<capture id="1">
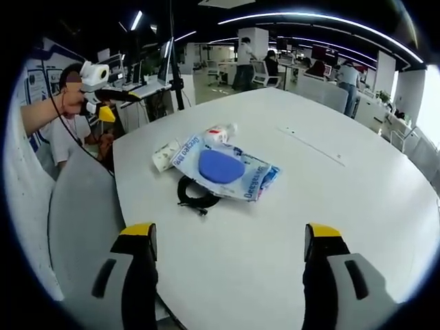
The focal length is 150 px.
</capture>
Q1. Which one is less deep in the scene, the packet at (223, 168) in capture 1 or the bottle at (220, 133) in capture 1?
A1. packet

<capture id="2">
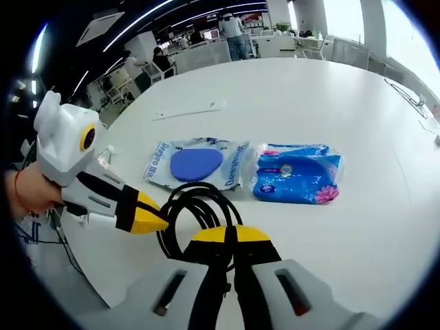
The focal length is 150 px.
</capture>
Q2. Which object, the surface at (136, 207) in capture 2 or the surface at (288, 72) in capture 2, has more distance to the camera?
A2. surface at (288, 72) in capture 2

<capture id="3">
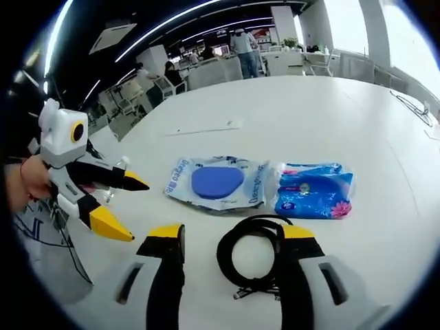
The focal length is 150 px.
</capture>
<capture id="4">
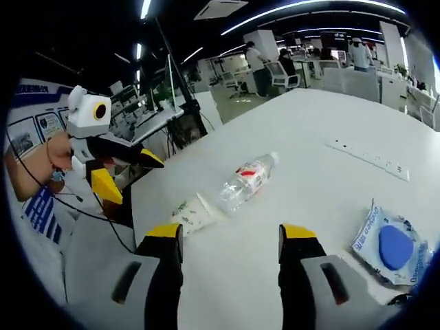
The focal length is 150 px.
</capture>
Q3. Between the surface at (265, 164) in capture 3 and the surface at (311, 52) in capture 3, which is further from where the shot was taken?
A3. surface at (311, 52) in capture 3

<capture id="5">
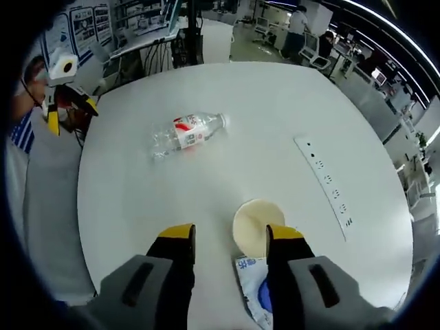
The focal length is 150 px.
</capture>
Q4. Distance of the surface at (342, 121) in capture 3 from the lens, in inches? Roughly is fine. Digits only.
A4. 12

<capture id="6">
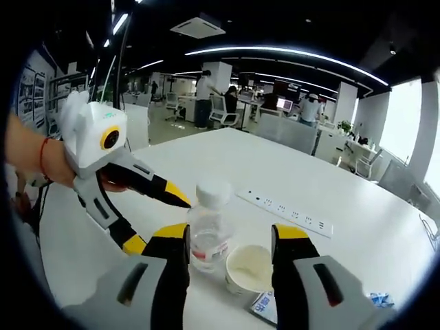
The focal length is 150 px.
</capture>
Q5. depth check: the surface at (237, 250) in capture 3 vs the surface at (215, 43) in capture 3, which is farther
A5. surface at (215, 43) in capture 3

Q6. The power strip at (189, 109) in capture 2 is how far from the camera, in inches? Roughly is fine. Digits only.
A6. 17

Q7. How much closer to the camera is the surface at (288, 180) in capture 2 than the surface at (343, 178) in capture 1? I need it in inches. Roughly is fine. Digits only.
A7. 5

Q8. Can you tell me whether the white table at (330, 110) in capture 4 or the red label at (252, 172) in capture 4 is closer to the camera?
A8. red label

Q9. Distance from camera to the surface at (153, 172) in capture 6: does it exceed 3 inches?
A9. Yes

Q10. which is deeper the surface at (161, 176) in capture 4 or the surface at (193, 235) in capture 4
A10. surface at (161, 176) in capture 4

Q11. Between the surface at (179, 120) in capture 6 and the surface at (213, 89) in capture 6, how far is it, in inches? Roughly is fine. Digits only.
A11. 63

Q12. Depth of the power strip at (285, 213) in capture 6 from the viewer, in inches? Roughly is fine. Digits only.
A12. 13

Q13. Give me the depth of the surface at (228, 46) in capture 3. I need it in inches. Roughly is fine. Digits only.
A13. 97

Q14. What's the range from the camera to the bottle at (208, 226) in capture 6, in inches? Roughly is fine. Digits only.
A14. 5

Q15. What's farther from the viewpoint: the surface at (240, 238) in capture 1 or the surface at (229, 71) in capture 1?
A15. surface at (229, 71) in capture 1

